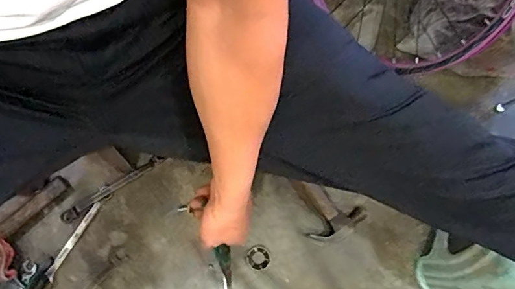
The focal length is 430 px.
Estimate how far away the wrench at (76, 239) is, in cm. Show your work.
Edges: (108, 194), (49, 282)
Real size across the view ~ 19.2 cm
Apparent size = sqrt((108 - 49)**2 + (282 - 194)**2) = 106 px
Distance = focal length * real size / apparent size = 430 * 19.2 / 106 = 77.9 cm
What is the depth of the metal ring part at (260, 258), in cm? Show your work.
Edges: (258, 244), (258, 270)
Real size across the view ~ 4.6 cm
Apparent size = 270 - 244 = 26 px
Distance = focal length * real size / apparent size = 430 * 4.6 / 26 = 76.1 cm
